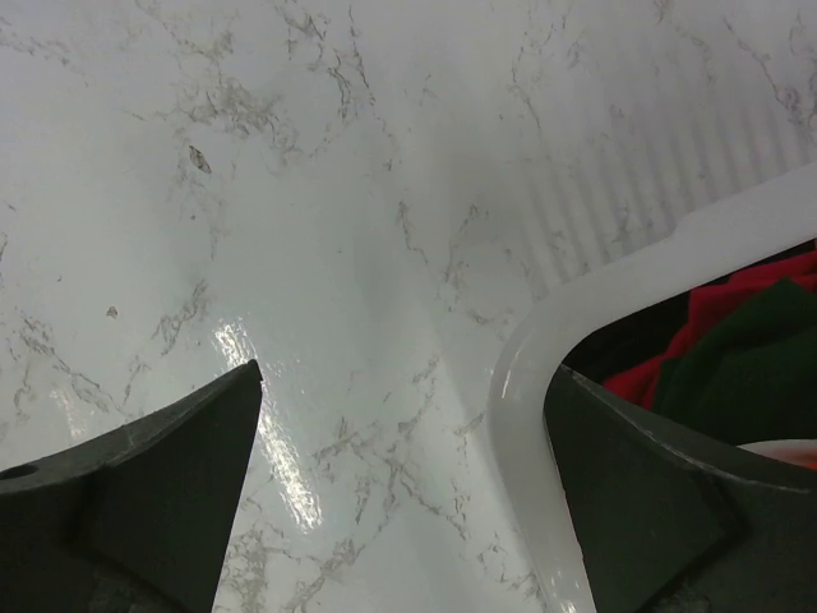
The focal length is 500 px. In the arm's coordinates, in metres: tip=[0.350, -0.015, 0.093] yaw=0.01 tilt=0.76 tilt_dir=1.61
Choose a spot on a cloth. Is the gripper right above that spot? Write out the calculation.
Cloth: pixel (742, 388)
Where the gripper would land: (405, 334)
Gap right in the picture ≈ 0.108 m
Gap up in the picture ≈ -0.006 m
Picture right, in the arm's axes = (cos(yaw), sin(yaw)) = (cos(0.01), sin(0.01)) = (1.000, 0.010)
Picture up, in the arm's axes = (-sin(yaw), cos(yaw)) = (-0.010, 1.000)
Move = gap right · picture right + gap up · picture up = 0.108 · (1.000, 0.010) + (-0.006) · (-0.010, 1.000) = (0.108, -0.005) m
New position = tip + move = (0.350, -0.015) + (0.108, -0.005) = (0.458, -0.020) m
Length of the move = √(0.108² + (-0.005)²) = 0.108 m
Lined up (within 0.02 m)? 0.108 ≥ 0.02, so no
